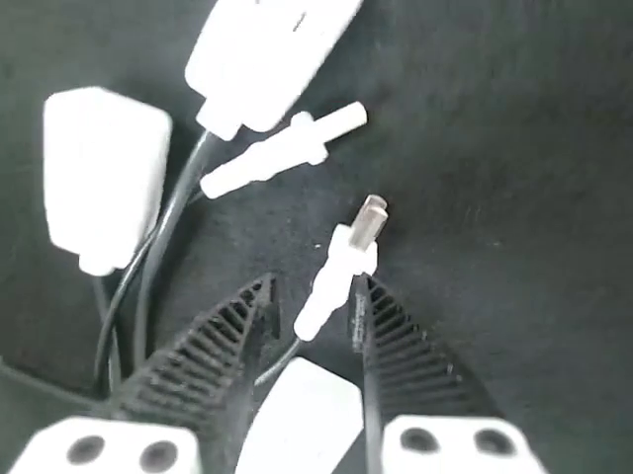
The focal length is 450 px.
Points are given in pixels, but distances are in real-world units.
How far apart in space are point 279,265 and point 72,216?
0.07 meters

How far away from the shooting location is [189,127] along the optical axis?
0.467 ft

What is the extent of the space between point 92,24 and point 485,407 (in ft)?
0.48

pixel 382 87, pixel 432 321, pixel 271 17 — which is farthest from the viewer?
pixel 432 321

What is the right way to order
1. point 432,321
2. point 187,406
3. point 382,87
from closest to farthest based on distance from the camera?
point 187,406 < point 382,87 < point 432,321

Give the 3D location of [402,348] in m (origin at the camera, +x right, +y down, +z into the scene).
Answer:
(0.020, 0.026, 0.098)

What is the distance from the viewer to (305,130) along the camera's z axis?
0.411 ft

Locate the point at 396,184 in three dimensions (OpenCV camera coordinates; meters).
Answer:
(0.027, -0.015, 0.143)

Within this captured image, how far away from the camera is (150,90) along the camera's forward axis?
0.460 feet

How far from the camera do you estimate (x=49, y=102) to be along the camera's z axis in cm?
12.3

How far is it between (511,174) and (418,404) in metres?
0.09

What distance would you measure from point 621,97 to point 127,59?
147mm

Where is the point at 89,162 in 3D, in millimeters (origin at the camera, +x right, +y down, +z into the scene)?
(-62, -19, 126)

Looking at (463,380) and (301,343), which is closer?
(463,380)

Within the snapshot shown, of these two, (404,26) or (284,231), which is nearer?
(404,26)

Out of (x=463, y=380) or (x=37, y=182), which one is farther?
(x=37, y=182)

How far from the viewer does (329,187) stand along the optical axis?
145 mm

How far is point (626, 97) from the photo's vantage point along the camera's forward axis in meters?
0.13

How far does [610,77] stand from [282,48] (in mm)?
94

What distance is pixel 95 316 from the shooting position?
6.52 inches

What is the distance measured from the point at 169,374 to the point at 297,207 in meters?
0.07

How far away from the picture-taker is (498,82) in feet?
0.43

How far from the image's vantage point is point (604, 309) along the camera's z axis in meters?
0.15
